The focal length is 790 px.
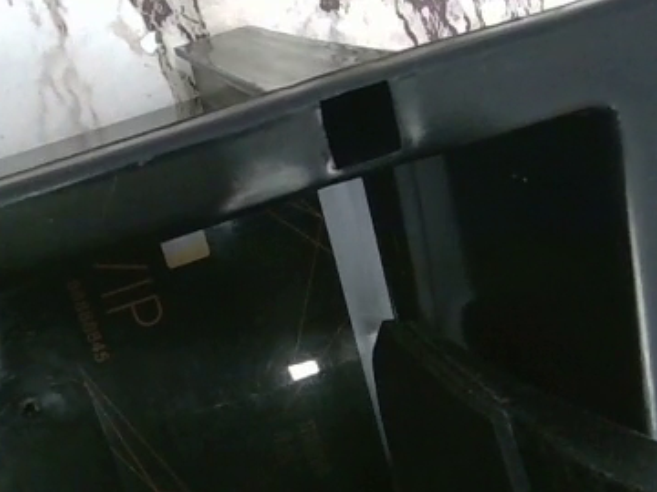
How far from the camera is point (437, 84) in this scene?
7.9 centimetres

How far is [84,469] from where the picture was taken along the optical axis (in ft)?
0.532

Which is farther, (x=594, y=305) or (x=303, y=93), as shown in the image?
(x=594, y=305)

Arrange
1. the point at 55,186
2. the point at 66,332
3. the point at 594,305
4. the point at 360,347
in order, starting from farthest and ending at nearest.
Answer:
the point at 360,347 → the point at 66,332 → the point at 594,305 → the point at 55,186

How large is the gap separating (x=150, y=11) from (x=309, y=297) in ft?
0.214

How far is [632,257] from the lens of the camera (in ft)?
0.309

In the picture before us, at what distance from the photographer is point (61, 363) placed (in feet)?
0.504

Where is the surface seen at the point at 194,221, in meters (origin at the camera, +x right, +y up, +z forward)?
(-0.013, 0.002, 0.076)

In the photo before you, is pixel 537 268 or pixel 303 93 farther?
pixel 537 268

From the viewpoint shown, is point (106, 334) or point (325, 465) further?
point (325, 465)

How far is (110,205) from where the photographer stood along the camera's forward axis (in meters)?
0.073

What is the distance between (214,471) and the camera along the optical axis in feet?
0.562

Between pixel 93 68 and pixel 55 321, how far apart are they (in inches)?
1.97

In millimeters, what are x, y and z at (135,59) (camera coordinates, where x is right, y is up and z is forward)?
(-36, 35, 143)

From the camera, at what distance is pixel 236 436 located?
0.559 feet

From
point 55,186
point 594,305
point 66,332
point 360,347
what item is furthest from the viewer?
point 360,347

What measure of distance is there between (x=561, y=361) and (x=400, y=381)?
3.0 cm

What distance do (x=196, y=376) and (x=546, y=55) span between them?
105 millimetres

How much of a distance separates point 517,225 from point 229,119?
0.171 feet

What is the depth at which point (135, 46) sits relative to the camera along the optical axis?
142mm

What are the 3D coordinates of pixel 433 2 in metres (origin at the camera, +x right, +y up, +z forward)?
(0.020, 0.047, 0.158)

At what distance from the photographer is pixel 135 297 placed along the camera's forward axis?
0.154 m

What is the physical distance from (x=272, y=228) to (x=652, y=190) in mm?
81
